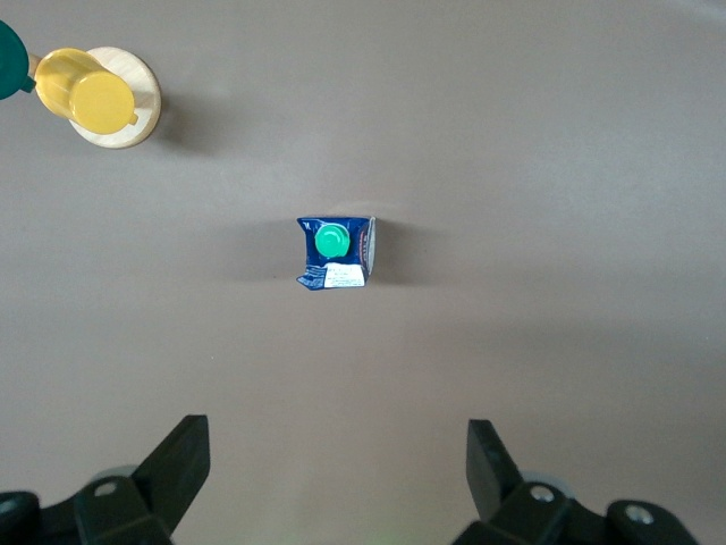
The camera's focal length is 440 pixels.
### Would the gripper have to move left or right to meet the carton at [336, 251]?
Aligning the TCP with the carton at [336, 251] requires a shift to the left.

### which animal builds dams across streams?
beaver

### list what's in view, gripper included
blue carton, cup rack with yellow and green cups, black gripper fingers

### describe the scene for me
A blue carton with a green cap stands on a plain grey surface, seen from above. In the top left there's a round wooden base with a yellow cup and part of a green one. Two black gripper fingers reach in from the bottom corners.

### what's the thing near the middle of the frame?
a small blue carton with a green cap

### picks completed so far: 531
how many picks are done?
531 picks

